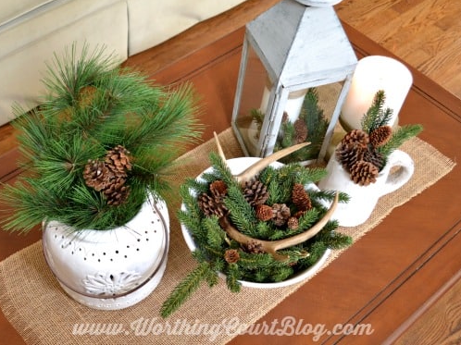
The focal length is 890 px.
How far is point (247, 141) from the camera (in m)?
1.769
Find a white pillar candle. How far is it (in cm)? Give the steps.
Pixel: (372, 83)
Edges: (341, 122), (402, 64)
Apparent span = √((402 - 341)² + (122 - 64)²) = 84 px
Actual span ≈ 16.7 cm
Distance = focal length × actual span / apparent span = 890 × 16.7 / 84 = 176.9 cm
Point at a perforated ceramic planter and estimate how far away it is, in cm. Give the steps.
Pixel: (110, 258)
Edges: (53, 272), (168, 244)
Apparent span = √((168 - 53)² + (272 - 244)²) = 118 px
Actual span ≈ 19.2 cm
Distance = focal length × actual span / apparent span = 890 × 19.2 / 118 = 144.8 cm
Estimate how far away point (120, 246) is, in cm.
142.0
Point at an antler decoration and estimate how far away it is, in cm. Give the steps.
Pixel: (280, 242)
Edges: (215, 132), (288, 258)
Apparent span = √((288 - 215)² + (258 - 132)²) = 146 px
Actual span ≈ 24.2 cm
Distance = focal length × actual span / apparent span = 890 × 24.2 / 146 = 147.5 cm
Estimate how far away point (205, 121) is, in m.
1.852
